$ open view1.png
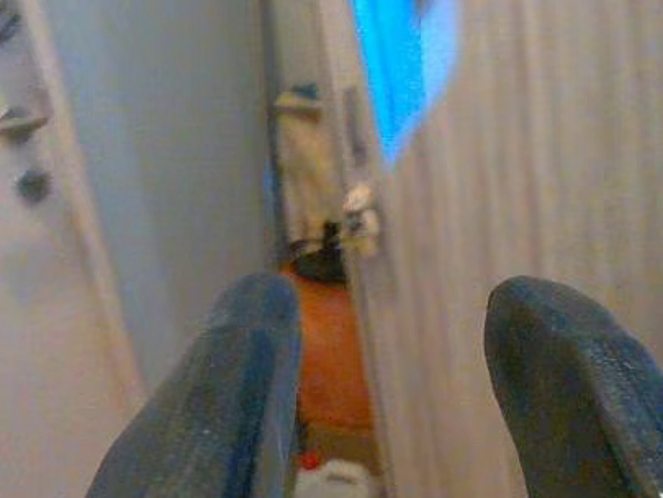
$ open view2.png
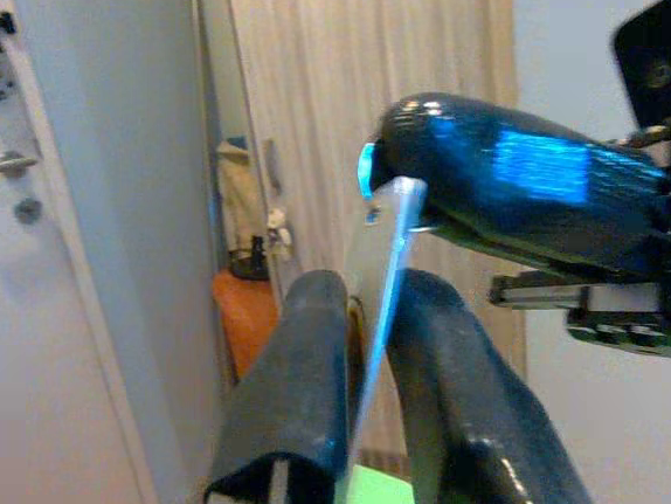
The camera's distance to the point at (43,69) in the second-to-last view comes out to 91 cm.
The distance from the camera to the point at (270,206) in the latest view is 96 cm.
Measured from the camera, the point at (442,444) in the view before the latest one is 101 cm away.
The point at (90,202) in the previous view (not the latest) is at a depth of 96 cm.
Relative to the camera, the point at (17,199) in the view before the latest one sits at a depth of 88 cm.
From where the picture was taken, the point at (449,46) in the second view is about 73 cm away.
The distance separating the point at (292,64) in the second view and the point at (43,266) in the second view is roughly 58 cm.
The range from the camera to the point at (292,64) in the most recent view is 87 cm.
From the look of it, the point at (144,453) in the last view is 102 cm from the camera.
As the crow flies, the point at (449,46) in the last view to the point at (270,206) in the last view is 45 cm.
